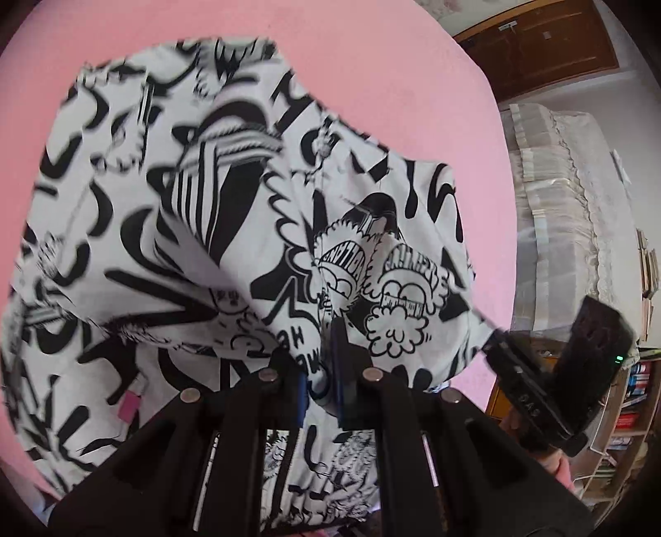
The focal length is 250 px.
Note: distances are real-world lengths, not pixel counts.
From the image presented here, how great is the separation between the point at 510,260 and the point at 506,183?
0.24 m

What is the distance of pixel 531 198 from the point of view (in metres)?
1.08

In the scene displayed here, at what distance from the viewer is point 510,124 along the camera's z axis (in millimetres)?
1299

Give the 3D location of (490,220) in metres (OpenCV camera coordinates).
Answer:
(0.357, -0.094, 0.464)

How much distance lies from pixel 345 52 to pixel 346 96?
125 mm

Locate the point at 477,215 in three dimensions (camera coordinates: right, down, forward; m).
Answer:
(0.296, -0.096, 0.429)

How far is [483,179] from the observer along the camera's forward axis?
474 millimetres

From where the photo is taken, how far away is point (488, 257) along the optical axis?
1.439 ft

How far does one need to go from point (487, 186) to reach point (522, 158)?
1.23m

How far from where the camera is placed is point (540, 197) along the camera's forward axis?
3.395 ft

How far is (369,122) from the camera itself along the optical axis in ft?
0.99

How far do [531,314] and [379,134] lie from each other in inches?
54.79

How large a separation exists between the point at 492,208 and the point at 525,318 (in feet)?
3.51

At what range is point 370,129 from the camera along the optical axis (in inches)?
11.79

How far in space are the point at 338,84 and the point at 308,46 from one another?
0.09 metres

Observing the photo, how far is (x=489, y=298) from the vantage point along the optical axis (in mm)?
428

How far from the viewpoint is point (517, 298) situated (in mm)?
1154

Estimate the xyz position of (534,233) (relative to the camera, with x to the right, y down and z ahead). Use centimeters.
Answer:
(118.4, -17.5, 108.0)
